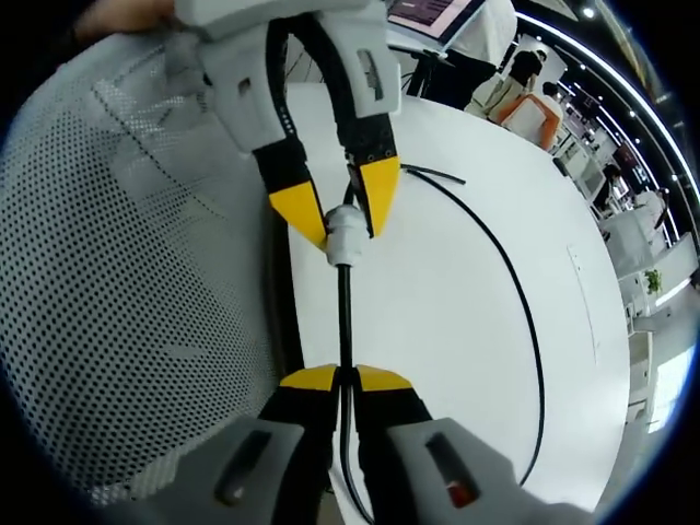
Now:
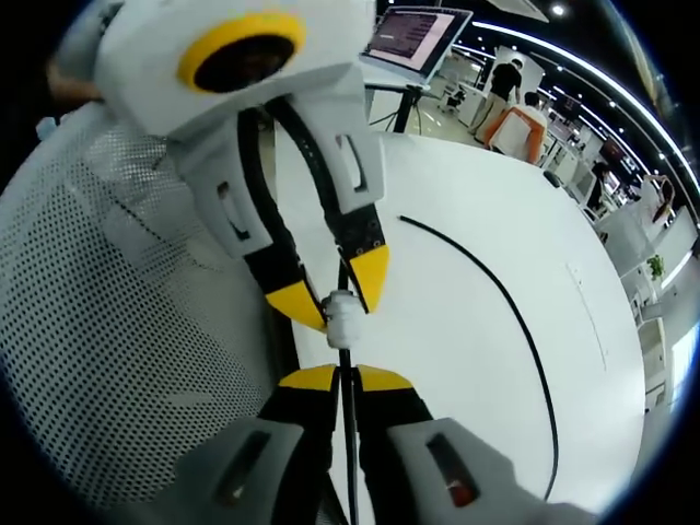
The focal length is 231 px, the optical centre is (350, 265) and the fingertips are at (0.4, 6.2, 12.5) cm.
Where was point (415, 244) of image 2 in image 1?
[422, 199]
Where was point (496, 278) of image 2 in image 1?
[500, 245]
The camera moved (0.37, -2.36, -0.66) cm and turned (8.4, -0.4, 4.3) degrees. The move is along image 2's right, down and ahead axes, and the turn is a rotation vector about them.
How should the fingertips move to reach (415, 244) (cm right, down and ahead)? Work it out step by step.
Same point in image 1: (422, 199)
Lens distortion: too large to triangulate
Depth: about 29.5 cm
Right of the camera: about 8.5 cm
Down from the camera: about -2.7 cm
From the fingertips = (right, down, depth) - fingertips = (8.5, -2.7, 29.5) - (0.4, 6.2, 12.5) = (8.1, -8.9, 17.0) cm
If I closed now, would that point be between the fingertips? no
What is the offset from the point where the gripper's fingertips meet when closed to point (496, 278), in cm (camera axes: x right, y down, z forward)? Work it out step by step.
Same point in image 1: (500, 245)
Lens distortion: too large to triangulate
Depth: about 28.8 cm
Right of the camera: about 21.2 cm
Down from the camera: about 1.9 cm
From the fingertips = (right, down, depth) - fingertips = (21.2, 1.9, 28.8) - (0.4, 6.2, 12.5) = (20.8, -4.3, 16.3) cm
If I closed now, would that point be between the fingertips? no
